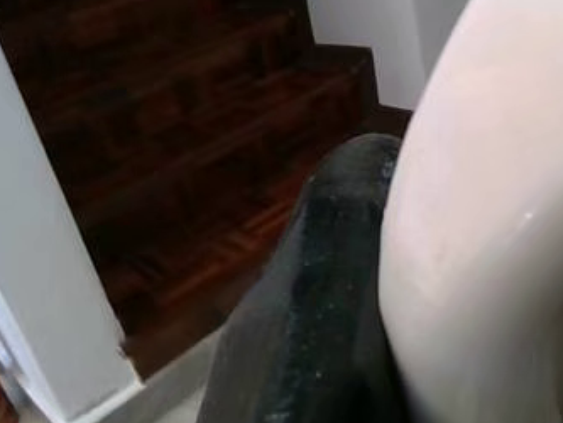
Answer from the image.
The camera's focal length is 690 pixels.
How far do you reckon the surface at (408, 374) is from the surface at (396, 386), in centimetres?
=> 0.2 cm
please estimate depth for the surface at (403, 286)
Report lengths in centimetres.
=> 5.9 cm
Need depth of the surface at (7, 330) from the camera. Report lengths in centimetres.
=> 126.0 cm
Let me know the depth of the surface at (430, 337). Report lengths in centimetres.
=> 5.8 cm
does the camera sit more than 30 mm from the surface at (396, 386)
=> yep
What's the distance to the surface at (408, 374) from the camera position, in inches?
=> 2.4 in
